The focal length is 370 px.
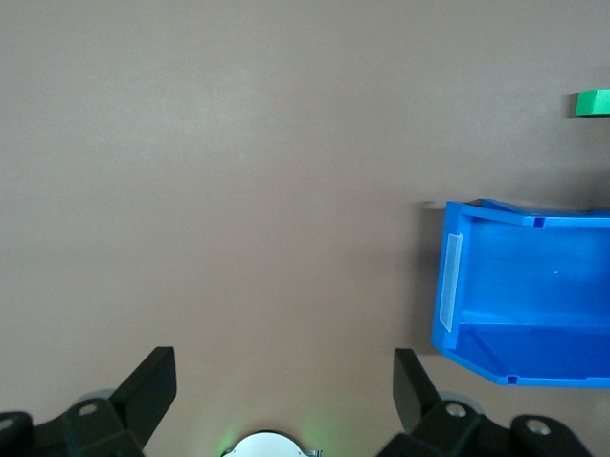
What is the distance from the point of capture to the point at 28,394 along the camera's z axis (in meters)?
0.71

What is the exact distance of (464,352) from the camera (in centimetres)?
56.8

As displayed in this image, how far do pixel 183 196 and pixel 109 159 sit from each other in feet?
0.44

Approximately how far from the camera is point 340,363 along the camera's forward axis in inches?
26.27

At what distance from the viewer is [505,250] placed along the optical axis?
608 millimetres

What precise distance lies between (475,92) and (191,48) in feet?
1.44

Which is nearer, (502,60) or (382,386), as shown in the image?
(502,60)

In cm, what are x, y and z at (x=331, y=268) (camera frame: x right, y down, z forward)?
(4.6, 6.8, 63.1)

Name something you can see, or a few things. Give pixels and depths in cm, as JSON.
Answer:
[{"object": "blue bin", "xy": [450, 285], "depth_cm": 56.4}, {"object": "green cube", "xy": [593, 101], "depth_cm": 53.0}]

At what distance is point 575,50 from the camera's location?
54.3 centimetres

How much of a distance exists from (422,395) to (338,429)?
67.0 cm

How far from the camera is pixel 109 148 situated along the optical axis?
0.60 meters

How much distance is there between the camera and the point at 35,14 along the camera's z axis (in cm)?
56.6

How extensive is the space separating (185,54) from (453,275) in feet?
1.74

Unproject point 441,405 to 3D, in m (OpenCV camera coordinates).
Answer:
(0.040, 0.052, 0.107)

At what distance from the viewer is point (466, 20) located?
541mm

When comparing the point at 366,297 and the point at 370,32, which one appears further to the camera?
the point at 366,297
